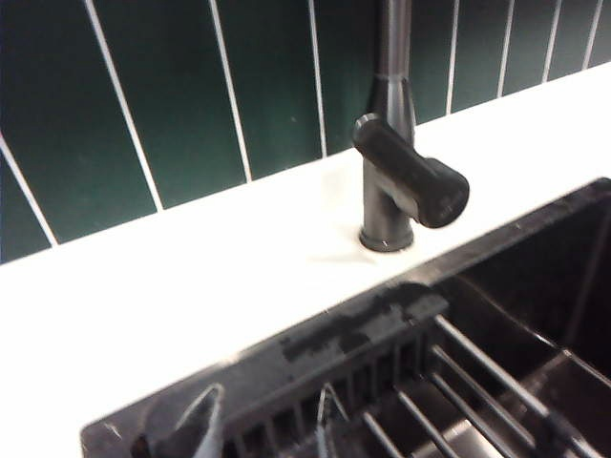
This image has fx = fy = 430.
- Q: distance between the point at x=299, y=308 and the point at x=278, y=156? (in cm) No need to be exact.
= 14
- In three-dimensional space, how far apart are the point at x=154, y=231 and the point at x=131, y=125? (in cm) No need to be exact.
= 8
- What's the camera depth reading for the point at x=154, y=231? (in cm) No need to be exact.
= 34
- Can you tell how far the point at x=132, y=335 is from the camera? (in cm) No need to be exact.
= 31
